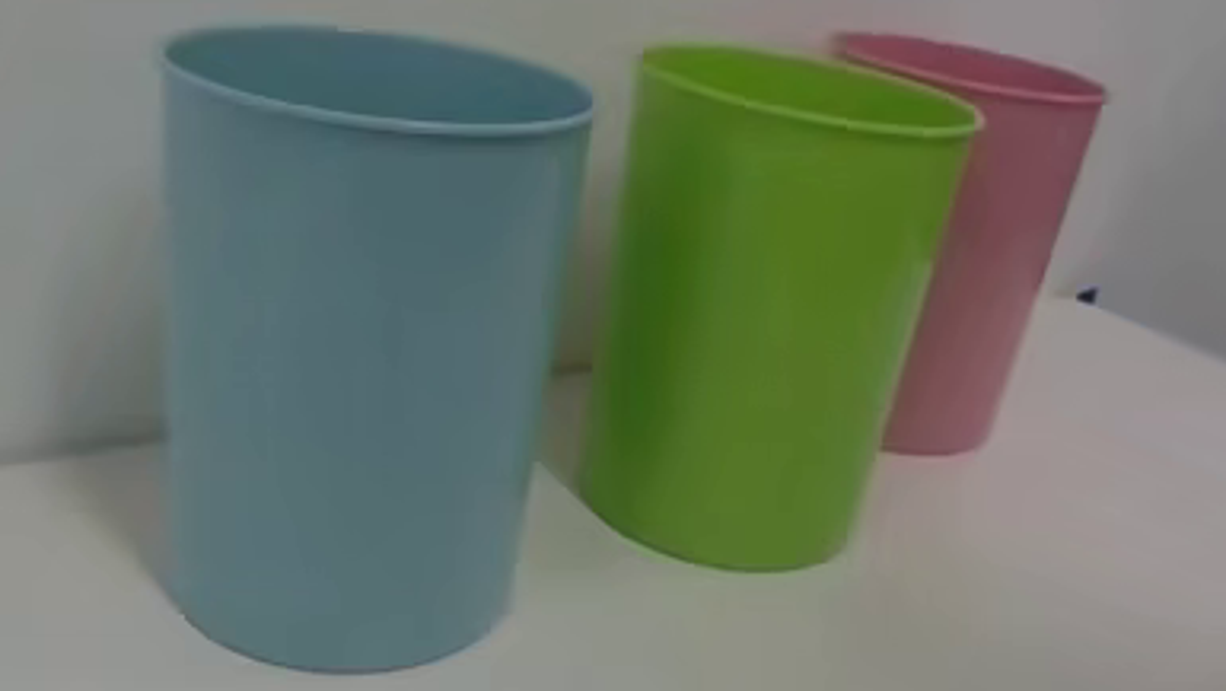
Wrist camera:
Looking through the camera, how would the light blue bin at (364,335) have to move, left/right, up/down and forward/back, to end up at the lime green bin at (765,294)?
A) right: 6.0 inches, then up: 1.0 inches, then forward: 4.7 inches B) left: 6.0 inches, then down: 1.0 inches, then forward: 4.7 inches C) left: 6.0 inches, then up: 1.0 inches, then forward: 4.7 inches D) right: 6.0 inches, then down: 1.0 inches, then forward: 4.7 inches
A) right: 6.0 inches, then up: 1.0 inches, then forward: 4.7 inches
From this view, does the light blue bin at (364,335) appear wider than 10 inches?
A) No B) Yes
A) No
